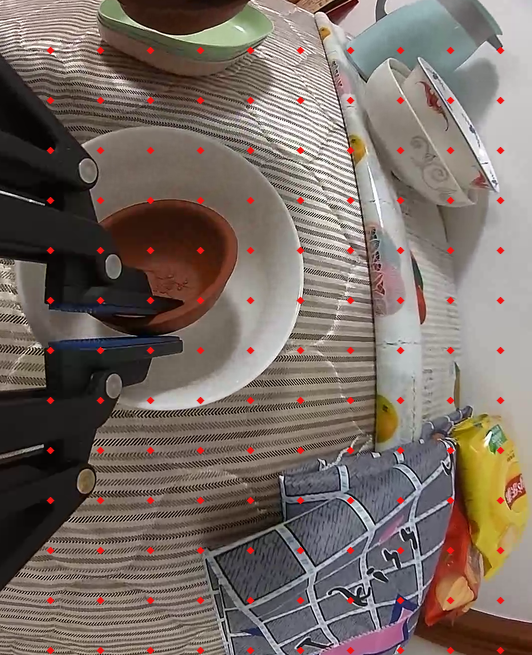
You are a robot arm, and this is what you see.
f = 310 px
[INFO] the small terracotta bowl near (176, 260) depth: 14 cm
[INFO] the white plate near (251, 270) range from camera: 15 cm
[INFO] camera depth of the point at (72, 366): 7 cm
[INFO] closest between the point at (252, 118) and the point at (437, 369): the point at (252, 118)
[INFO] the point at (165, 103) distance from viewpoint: 17 cm
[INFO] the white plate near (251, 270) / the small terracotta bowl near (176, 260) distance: 4 cm
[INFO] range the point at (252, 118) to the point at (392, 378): 24 cm
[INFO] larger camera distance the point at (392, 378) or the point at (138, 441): the point at (392, 378)
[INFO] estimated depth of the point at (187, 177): 13 cm
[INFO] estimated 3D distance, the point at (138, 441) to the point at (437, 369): 30 cm
